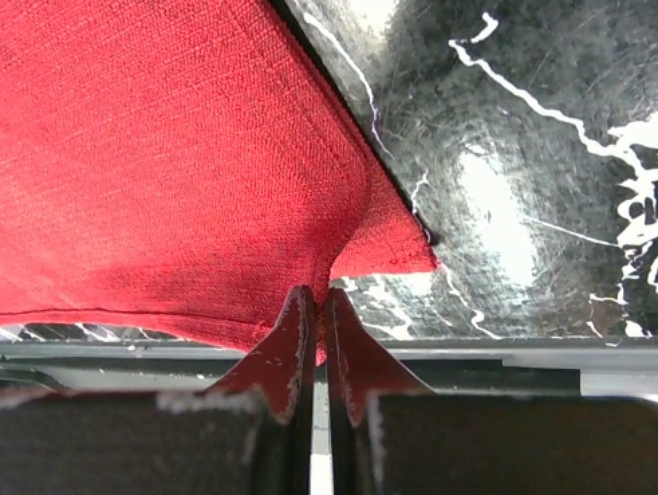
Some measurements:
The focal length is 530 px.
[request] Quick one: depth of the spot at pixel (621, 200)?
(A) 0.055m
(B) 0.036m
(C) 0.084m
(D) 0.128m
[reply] D
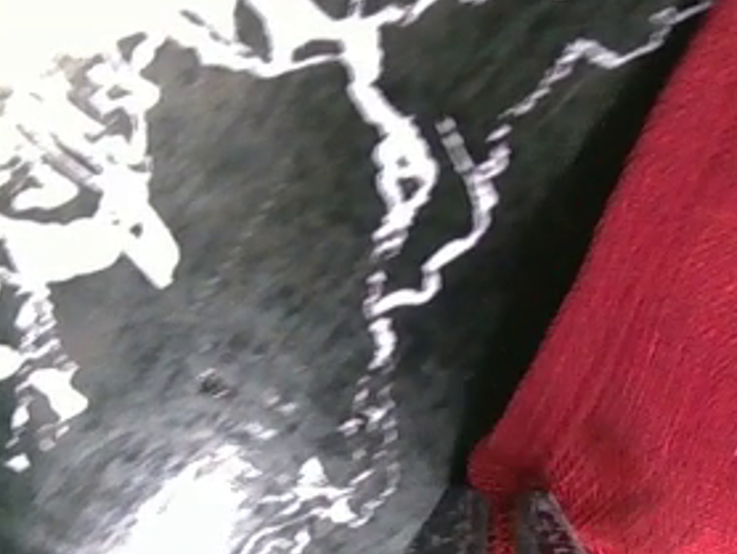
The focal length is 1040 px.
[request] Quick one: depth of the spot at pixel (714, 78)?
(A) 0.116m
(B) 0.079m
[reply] A
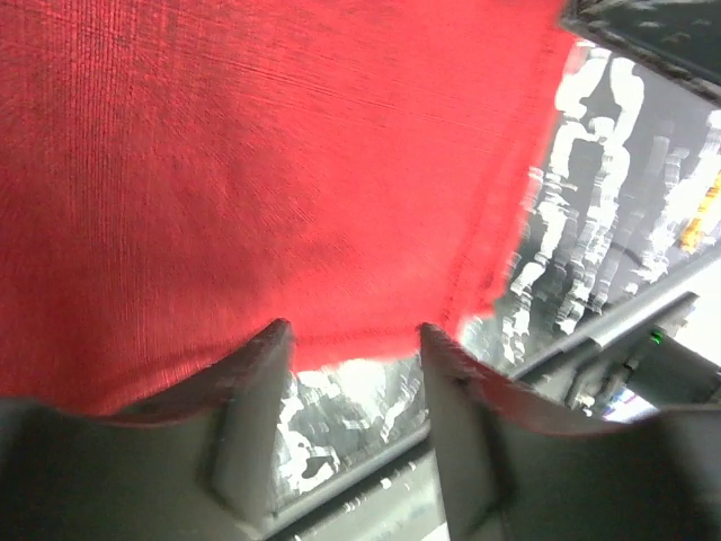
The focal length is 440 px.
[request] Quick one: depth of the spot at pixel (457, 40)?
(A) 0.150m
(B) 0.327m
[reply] A
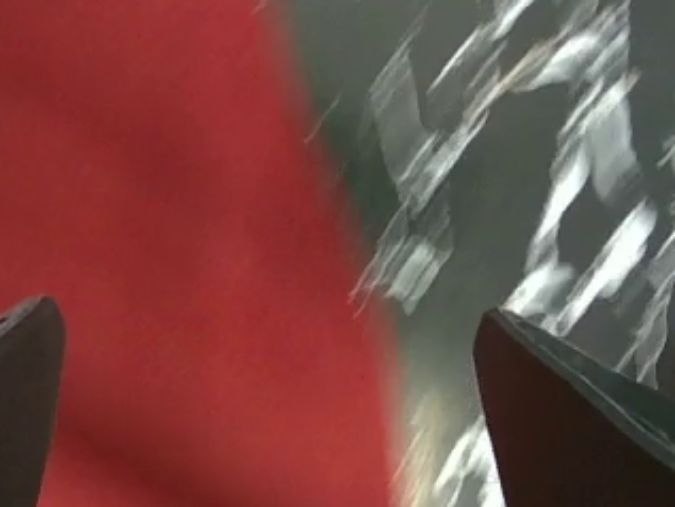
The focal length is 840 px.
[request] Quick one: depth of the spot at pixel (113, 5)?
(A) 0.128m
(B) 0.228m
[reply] B
